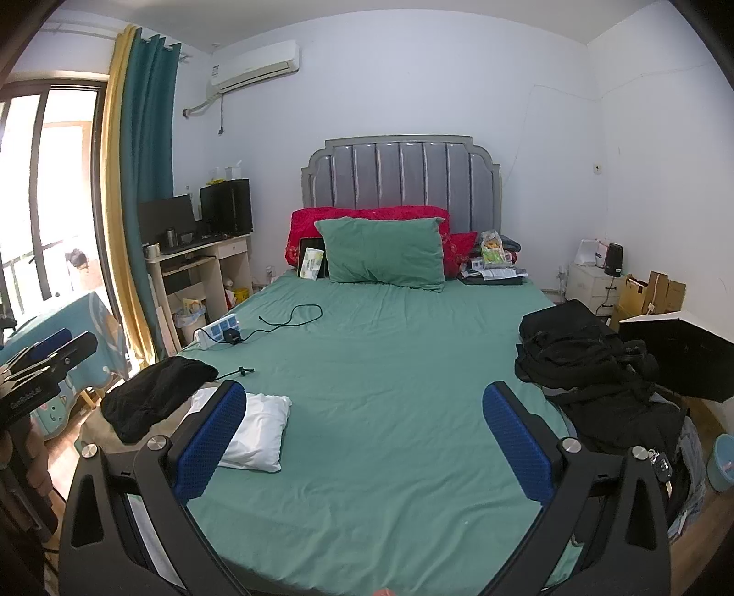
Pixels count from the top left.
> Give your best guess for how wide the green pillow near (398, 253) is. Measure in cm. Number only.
31.6
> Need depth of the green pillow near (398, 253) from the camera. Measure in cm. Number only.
135.6
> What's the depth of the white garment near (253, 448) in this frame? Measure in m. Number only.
0.441
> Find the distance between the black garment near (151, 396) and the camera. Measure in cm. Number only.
50.1
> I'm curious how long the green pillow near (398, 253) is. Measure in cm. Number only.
60.9
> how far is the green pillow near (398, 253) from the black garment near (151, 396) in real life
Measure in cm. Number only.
118.0
